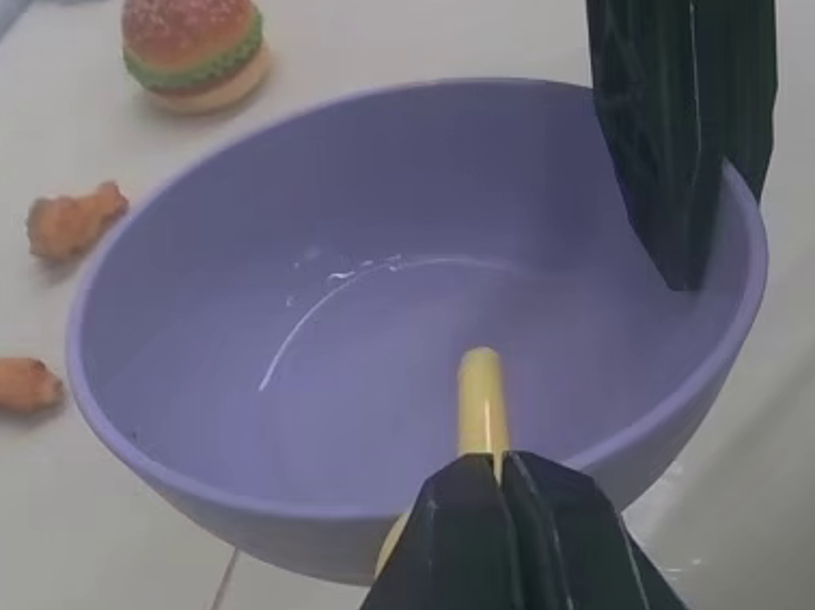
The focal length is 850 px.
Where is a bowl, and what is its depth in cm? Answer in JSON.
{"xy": [281, 313], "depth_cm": 20.6}
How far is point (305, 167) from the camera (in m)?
0.20
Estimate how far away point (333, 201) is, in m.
0.21
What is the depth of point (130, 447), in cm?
13.2
